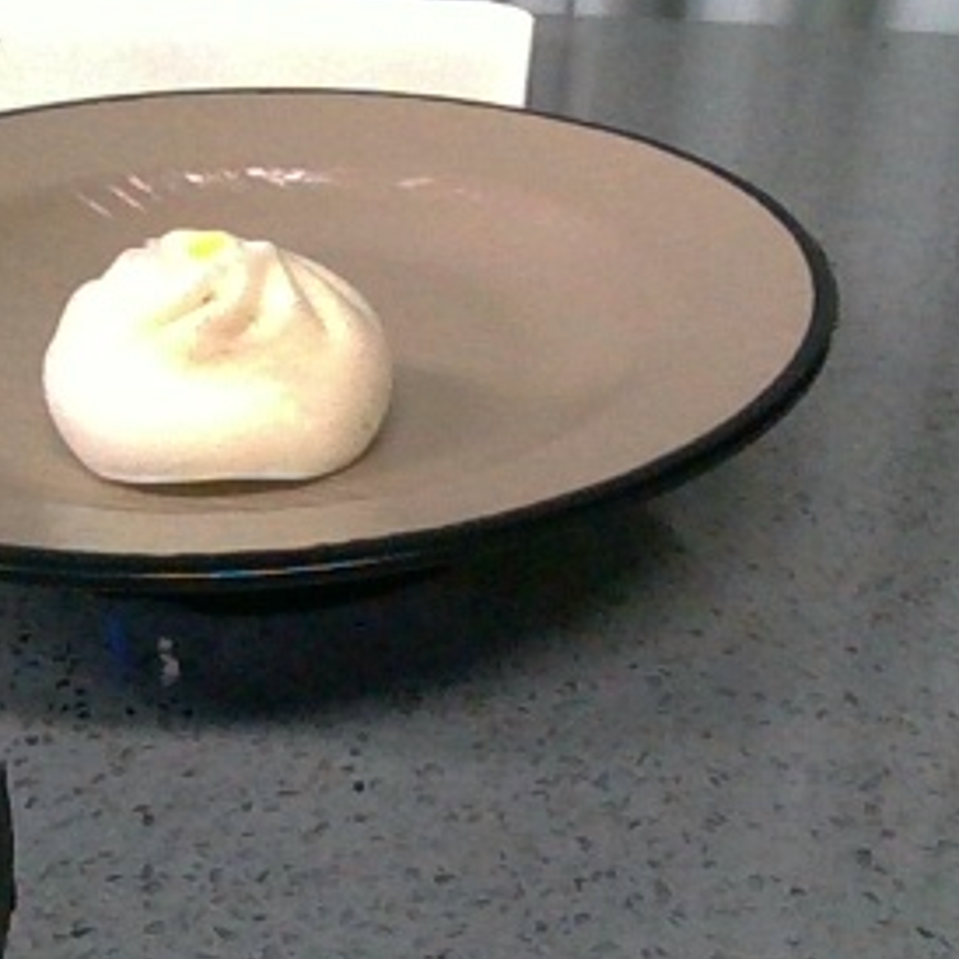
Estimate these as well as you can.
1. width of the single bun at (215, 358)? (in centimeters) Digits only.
5.8
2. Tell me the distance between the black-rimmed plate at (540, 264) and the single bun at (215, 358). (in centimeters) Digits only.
11.3
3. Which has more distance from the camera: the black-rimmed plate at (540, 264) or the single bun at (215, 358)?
black-rimmed plate
